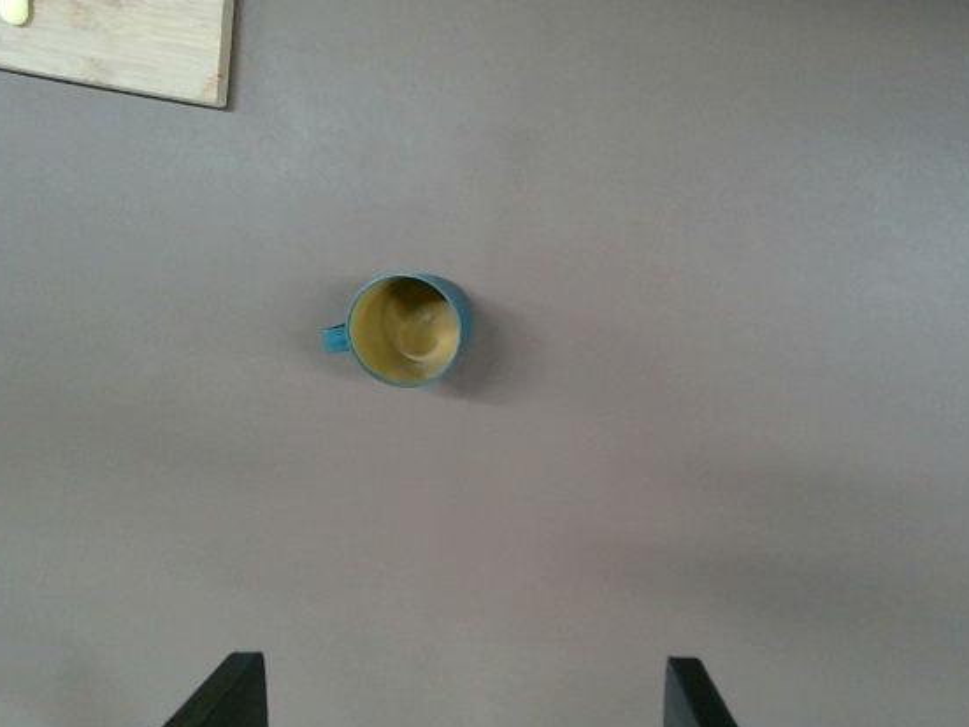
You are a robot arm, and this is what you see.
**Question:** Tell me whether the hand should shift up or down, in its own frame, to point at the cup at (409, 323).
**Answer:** Up

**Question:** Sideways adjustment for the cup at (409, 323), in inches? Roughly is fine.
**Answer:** Left 3in

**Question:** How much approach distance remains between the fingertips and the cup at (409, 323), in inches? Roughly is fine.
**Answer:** ~16in

